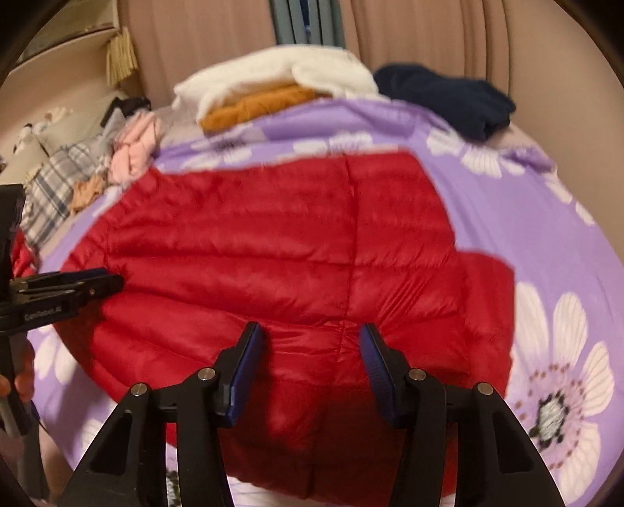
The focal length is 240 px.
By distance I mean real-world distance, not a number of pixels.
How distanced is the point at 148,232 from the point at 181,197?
0.160ft

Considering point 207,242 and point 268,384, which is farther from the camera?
point 207,242

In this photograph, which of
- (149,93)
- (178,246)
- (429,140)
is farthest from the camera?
(149,93)

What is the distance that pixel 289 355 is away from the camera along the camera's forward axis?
11.7cm

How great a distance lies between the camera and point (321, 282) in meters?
0.13

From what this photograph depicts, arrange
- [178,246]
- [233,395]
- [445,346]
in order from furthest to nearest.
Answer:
1. [178,246]
2. [445,346]
3. [233,395]

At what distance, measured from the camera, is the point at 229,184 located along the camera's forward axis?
209 millimetres

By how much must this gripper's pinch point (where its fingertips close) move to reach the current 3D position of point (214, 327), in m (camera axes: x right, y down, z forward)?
(-0.058, -0.002, 0.002)

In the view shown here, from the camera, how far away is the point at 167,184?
0.24 m

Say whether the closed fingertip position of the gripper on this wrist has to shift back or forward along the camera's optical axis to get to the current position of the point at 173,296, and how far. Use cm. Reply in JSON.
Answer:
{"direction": "forward", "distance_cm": 2.2}

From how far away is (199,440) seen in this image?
0.145ft

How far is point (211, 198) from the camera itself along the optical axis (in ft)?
0.66

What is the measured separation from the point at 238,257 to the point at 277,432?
4.20 inches

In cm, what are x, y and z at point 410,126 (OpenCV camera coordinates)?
(19.6, -28.4, 40.6)

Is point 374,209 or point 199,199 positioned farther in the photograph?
point 199,199

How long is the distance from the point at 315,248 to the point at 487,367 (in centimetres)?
11.9

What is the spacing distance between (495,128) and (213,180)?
51.8 centimetres

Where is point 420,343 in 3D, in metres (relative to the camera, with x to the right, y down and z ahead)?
(0.053, 0.037, 0.108)

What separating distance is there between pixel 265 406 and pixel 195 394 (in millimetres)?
48

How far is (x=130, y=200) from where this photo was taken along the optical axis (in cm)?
24.4

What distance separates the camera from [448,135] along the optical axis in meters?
0.37

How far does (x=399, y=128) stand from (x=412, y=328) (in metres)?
0.45

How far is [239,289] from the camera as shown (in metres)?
0.14

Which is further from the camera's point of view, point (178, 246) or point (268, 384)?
point (178, 246)

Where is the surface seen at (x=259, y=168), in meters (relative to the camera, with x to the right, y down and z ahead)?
(-0.051, -0.094, 0.215)

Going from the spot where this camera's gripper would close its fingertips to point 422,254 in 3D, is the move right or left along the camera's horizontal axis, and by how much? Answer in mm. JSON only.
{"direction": "right", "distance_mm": 65}

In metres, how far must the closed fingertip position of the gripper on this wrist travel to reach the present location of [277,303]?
0.03
